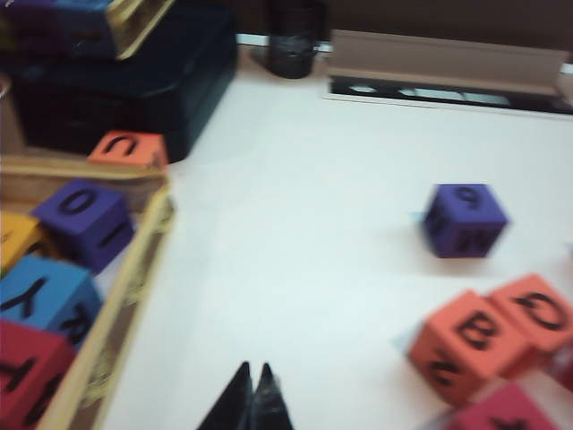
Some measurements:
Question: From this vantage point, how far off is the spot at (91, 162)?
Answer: It's 0.375 meters away.

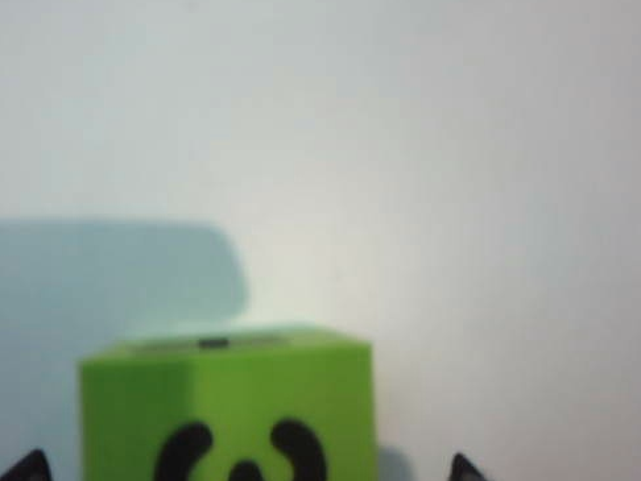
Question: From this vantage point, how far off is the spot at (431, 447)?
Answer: It's 0.159 meters away.

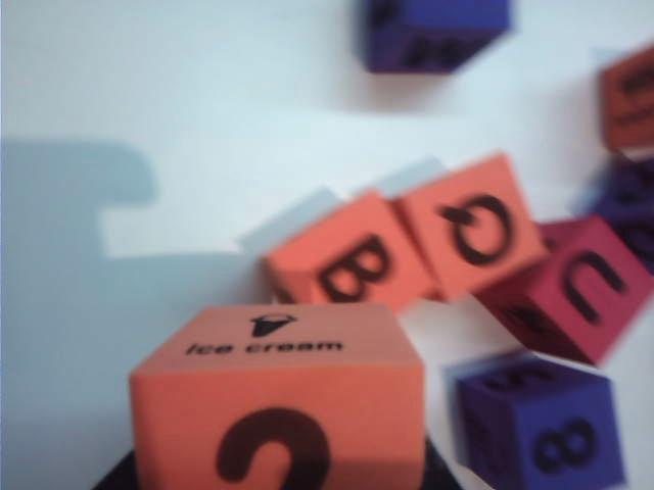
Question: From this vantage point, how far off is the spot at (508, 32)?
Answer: It's 0.203 meters away.

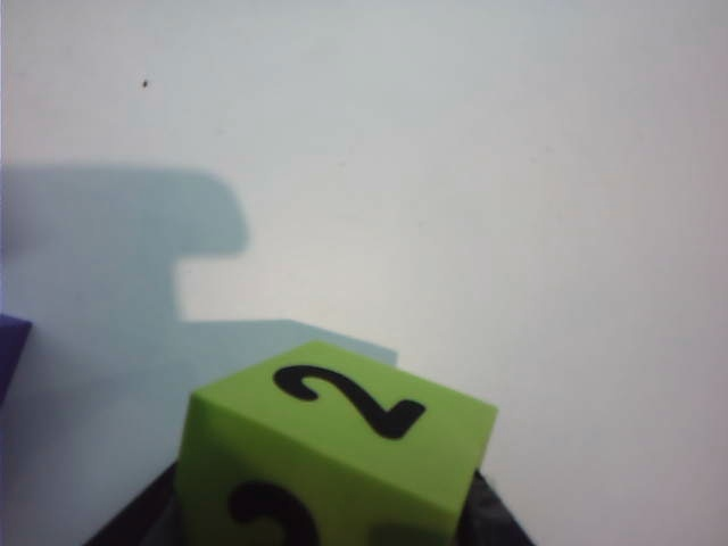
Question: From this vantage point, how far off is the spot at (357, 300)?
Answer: It's 0.170 meters away.

